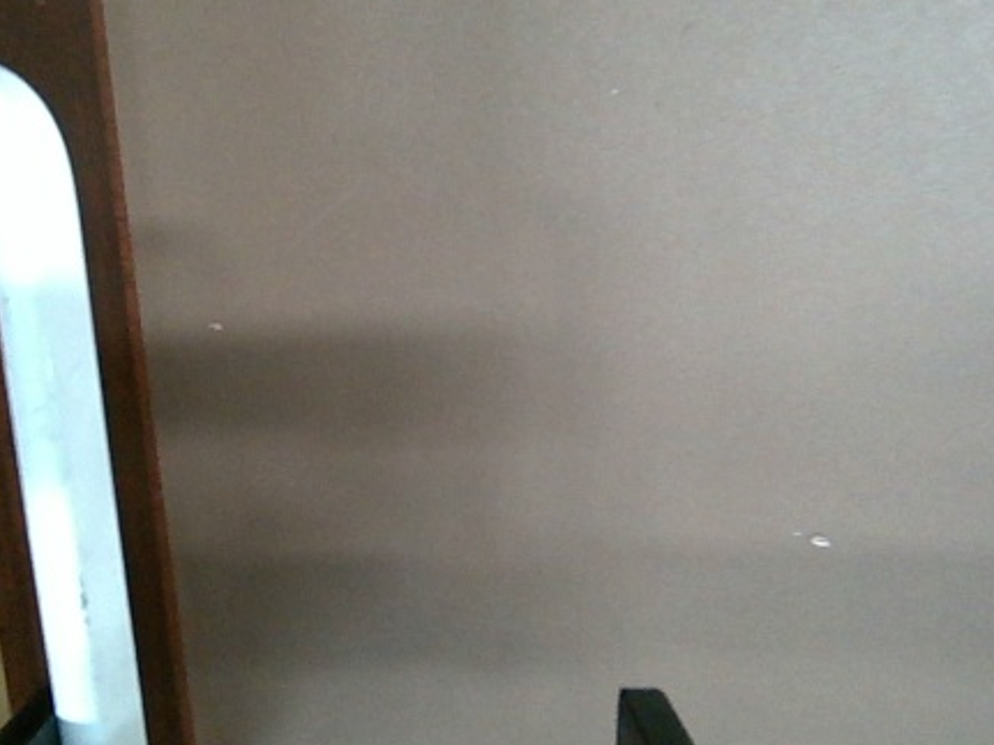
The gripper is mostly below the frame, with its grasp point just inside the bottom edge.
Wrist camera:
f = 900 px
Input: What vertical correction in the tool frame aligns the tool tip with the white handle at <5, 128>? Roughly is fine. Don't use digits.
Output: up four inches
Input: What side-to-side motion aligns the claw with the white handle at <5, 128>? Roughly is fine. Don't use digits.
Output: left two inches
